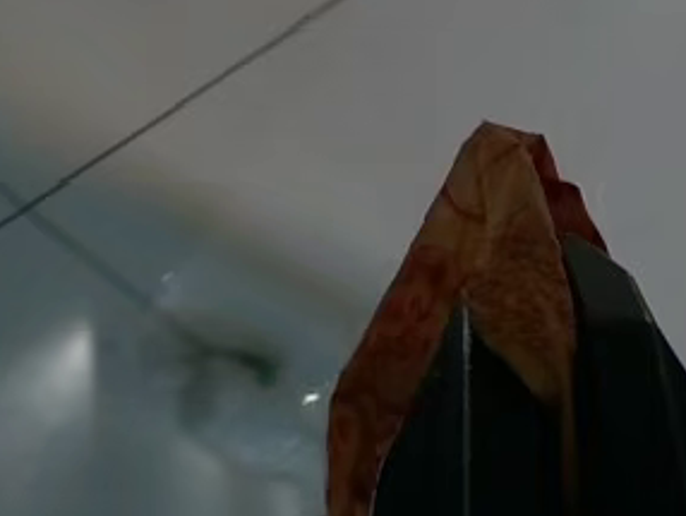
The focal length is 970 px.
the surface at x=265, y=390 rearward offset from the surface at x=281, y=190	18.1cm
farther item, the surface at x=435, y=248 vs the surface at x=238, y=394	the surface at x=238, y=394
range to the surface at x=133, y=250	93.8cm
